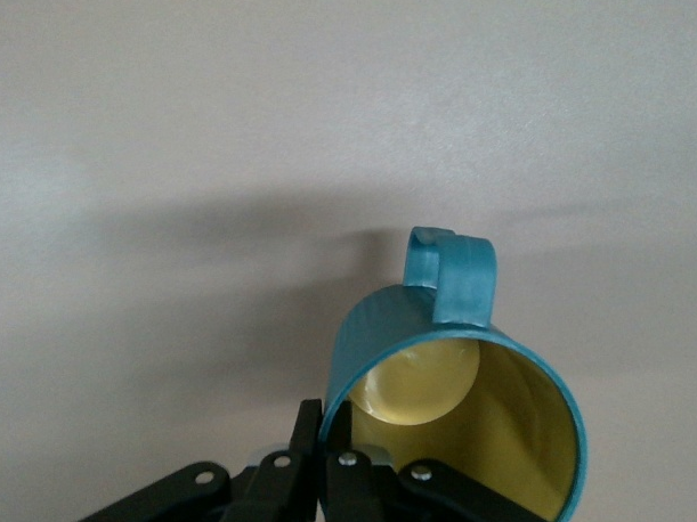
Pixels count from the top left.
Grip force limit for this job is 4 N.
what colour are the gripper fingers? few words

Black

Depth reading at the spot at (388,328) in metres?

0.140m

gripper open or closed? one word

Closed

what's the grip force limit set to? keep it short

4 N

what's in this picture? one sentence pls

A blue mug with a yellow inside lies on its side on a plain pale surface, with black gripper fingers at its rim.

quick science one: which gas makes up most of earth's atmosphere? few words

Nitrogen

